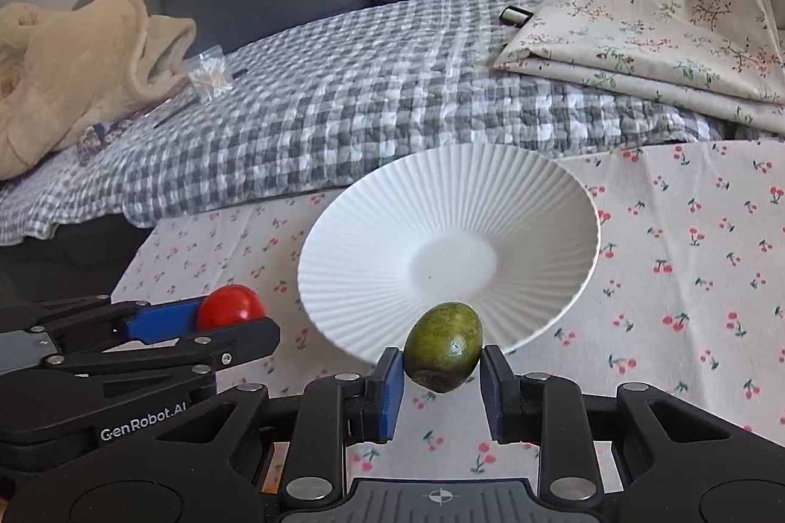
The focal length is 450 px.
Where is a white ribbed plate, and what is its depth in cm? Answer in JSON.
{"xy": [493, 228], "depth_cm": 34.9}
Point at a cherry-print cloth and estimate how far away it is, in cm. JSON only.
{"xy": [754, 285], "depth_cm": 25.6}
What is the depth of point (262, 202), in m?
0.476
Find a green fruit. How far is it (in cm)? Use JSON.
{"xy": [442, 347], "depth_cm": 13.3}
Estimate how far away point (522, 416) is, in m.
0.094
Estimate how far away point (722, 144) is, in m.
0.327
